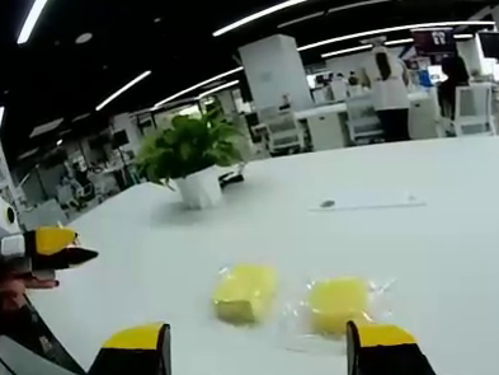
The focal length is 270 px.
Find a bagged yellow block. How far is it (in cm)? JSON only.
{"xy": [244, 295], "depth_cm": 37.1}
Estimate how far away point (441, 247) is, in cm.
37.5
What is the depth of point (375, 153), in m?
0.967
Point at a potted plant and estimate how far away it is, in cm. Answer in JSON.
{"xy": [184, 154], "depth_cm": 77.6}
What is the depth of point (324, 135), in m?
3.220
